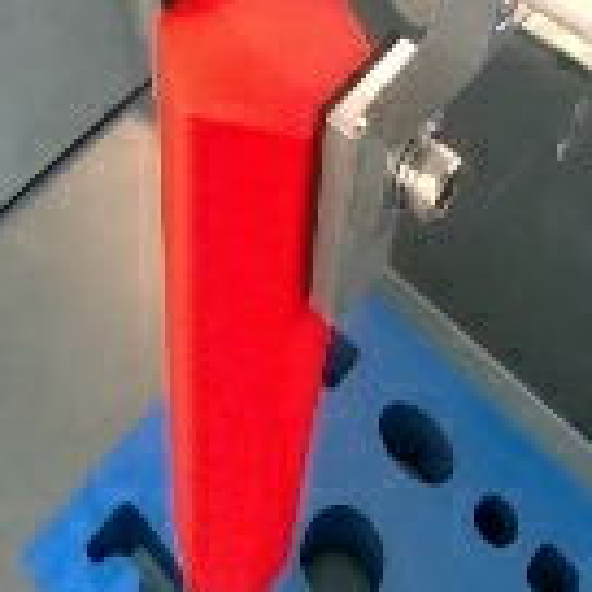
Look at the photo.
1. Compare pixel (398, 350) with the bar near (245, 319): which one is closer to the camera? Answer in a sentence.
I'd say the bar near (245, 319).
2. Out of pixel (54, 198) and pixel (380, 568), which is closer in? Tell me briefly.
Pixel (380, 568), I think.
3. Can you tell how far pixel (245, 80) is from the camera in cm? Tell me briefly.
About 11.3 cm from the camera.
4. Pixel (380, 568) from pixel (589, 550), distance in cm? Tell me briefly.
roughly 10.6 cm
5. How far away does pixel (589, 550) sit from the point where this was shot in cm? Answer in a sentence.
That's 35.4 cm.
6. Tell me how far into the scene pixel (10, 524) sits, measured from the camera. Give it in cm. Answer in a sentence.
The camera is 39.5 cm from pixel (10, 524).
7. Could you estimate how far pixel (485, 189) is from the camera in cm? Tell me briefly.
Roughly 42.8 cm from the viewpoint.
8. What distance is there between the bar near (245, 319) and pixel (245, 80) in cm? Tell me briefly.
Around 3.5 cm.
